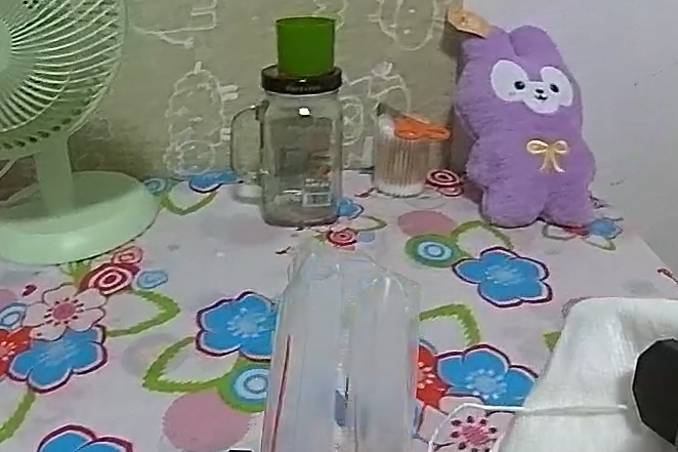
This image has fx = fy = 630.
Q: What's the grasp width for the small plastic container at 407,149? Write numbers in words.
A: Seven centimetres.
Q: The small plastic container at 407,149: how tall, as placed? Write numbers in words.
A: Eight centimetres.
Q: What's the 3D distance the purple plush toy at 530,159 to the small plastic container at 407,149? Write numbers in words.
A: Twelve centimetres.
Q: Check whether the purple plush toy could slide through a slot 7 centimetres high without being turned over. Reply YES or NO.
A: NO.
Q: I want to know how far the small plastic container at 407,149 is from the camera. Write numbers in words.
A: Sixty-two centimetres.
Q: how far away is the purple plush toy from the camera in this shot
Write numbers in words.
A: Fifty-seven centimetres.
